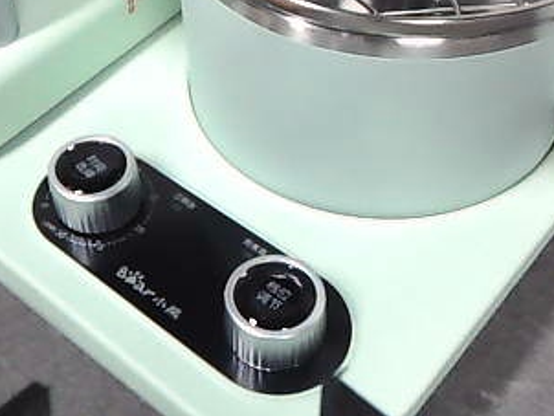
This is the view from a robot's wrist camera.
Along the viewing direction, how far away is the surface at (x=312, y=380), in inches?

about 10.7in

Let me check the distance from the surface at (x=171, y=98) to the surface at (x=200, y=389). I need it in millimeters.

about 136mm

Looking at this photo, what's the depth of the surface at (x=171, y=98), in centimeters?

about 35.1cm

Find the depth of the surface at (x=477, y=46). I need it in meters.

about 0.249m

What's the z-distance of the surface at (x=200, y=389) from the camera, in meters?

about 0.268m

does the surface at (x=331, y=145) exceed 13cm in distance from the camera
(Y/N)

Y

